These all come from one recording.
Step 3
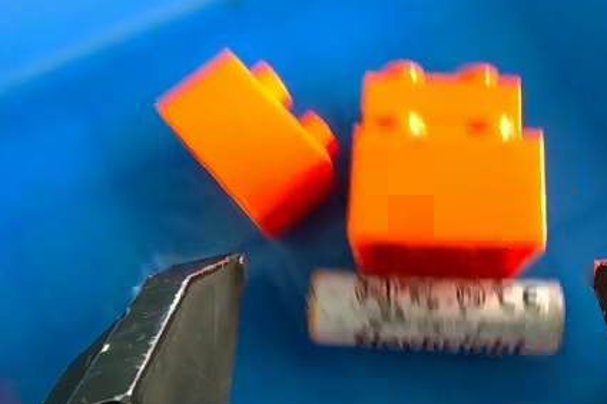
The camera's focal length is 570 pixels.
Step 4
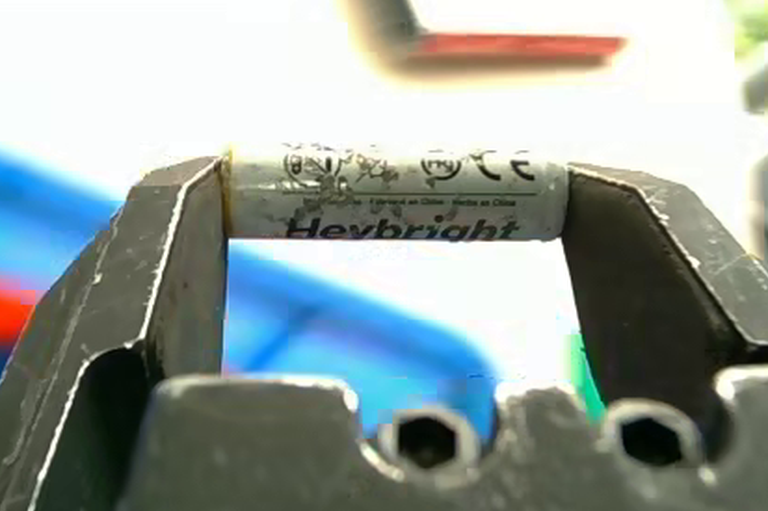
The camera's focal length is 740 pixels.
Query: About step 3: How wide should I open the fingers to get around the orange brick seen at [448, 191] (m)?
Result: 0.033
